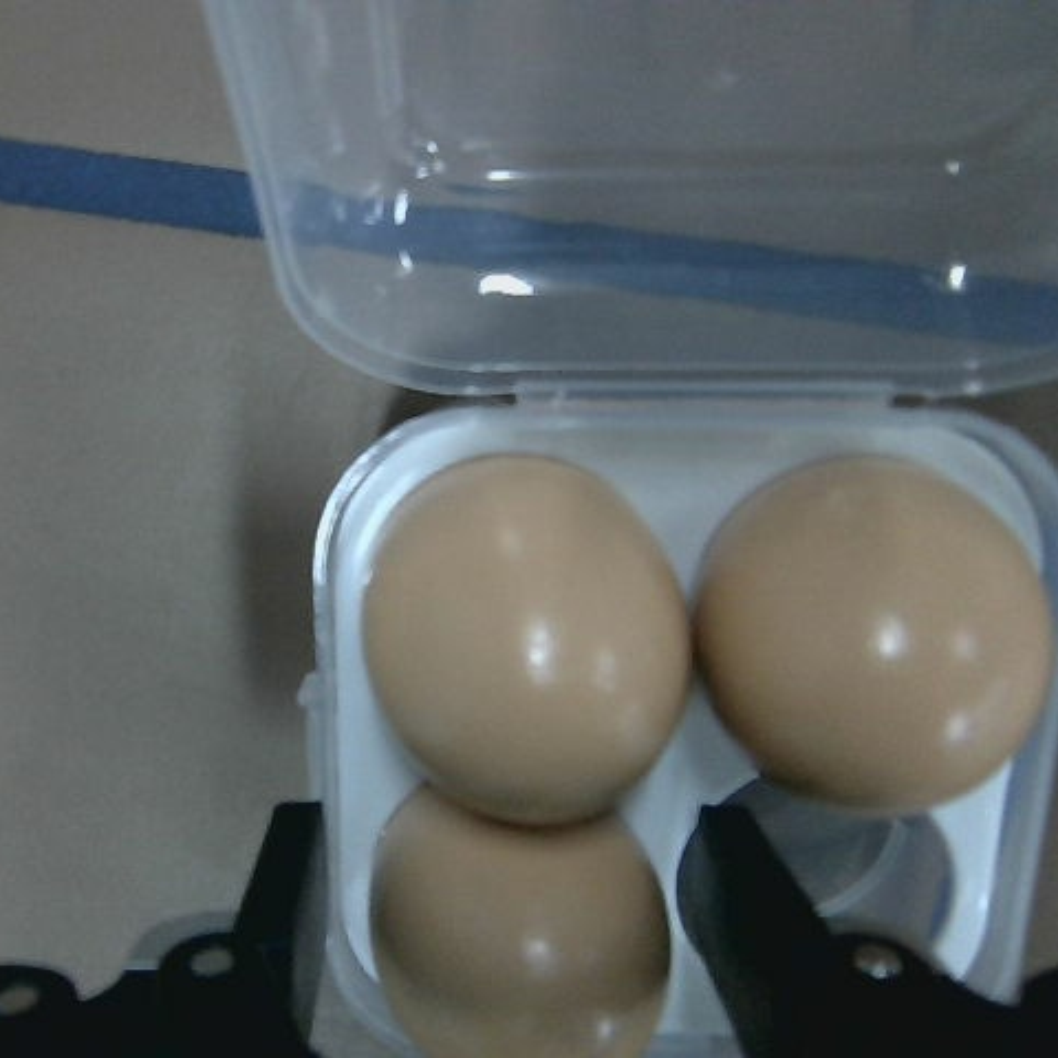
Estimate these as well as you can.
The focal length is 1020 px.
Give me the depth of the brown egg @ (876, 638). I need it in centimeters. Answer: About 12.1 centimeters.
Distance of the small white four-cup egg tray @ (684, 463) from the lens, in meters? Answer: About 0.145 meters.
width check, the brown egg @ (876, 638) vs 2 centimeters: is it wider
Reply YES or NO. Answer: YES.
